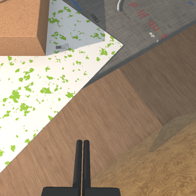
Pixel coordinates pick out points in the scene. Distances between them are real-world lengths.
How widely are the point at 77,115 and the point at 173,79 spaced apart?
812mm

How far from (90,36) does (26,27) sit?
0.400 feet

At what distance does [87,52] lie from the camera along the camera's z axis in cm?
26.5

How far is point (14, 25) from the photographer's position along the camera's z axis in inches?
8.08

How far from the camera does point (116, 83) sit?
1.076 metres

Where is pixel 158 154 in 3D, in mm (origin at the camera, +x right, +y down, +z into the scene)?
(262, 250, 617)

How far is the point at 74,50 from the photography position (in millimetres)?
263

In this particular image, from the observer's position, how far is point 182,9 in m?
0.326

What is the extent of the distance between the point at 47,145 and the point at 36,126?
76.6cm

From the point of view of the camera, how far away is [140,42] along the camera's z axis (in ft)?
0.941

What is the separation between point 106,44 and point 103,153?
2.632 ft

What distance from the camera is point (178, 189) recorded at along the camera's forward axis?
0.361 m

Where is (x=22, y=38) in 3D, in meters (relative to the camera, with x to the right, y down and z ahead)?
(-0.119, -0.093, 0.206)

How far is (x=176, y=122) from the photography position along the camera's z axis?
90.8 cm

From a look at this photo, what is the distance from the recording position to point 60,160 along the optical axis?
873mm

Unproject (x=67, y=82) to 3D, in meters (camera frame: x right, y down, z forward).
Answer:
(-0.056, -0.028, 0.243)
